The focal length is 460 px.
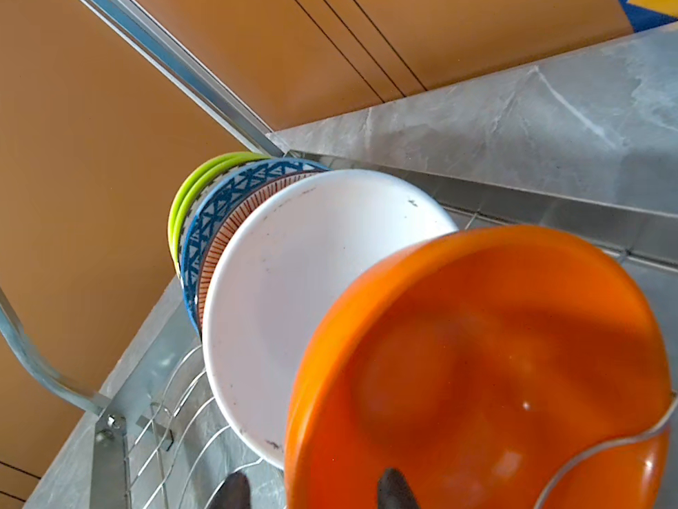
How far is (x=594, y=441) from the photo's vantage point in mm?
146

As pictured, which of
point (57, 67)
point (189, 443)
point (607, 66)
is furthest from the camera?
point (57, 67)

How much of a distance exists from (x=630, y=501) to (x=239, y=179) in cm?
20.3

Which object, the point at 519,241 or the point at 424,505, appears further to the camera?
the point at 424,505

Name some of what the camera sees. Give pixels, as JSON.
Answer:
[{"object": "end orange bowl", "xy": [489, 370]}]

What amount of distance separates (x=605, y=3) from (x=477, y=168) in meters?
0.13

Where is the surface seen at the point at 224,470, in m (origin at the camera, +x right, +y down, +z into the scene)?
(-0.087, 0.150, 0.351)

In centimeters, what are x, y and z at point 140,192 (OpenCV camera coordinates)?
(-33.0, -9.6, 74.3)

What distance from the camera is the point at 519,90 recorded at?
342 millimetres

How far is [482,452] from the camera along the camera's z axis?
16.0 centimetres

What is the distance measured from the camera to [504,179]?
0.30m

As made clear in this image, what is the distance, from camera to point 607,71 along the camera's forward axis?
0.29 metres

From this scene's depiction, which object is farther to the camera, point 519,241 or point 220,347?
point 220,347

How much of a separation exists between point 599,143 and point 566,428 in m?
0.17

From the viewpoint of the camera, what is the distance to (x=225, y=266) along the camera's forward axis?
17.2 cm

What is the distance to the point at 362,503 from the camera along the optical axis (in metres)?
0.14

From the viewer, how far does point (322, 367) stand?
109 mm

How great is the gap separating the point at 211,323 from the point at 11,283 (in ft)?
2.17
